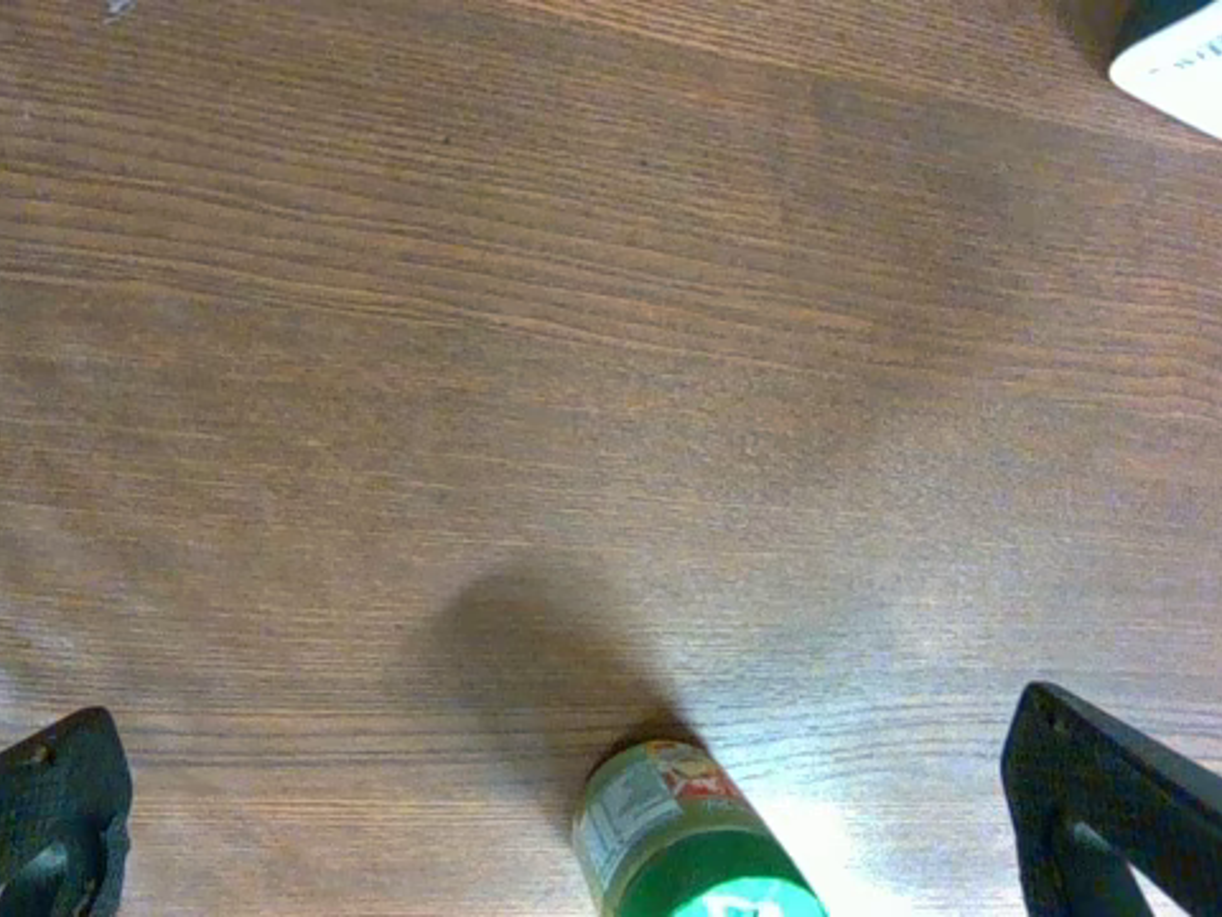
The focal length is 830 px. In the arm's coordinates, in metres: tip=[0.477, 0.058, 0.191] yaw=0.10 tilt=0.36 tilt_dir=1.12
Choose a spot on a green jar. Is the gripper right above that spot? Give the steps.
Green jar: at (683, 857)
Going straight down, the gripper lands at: (432, 470)
Offset right in the picture ≈ 0.072 m
Offset up in the picture ≈ -0.114 m
Picture right, in the arm's axes = (cos(yaw), sin(yaw)) = (cos(0.10), sin(0.10)) = (0.995, 0.100)
Picture up, in the arm's axes = (-sin(yaw), cos(yaw)) = (-0.100, 0.995)
Move = offset right × picture right + offset up × picture up = 0.072 × (0.995, 0.100) + (-0.114) × (-0.100, 0.995) = (0.083, -0.106) m
Target = tip + move = (0.477, 0.058) + (0.083, -0.106) = (0.560, -0.048) m
Distance to move = √(0.083² + (-0.106)²) = 0.135 m
Lined up (within 0.02 m)? 0.135 ≥ 0.02, so no
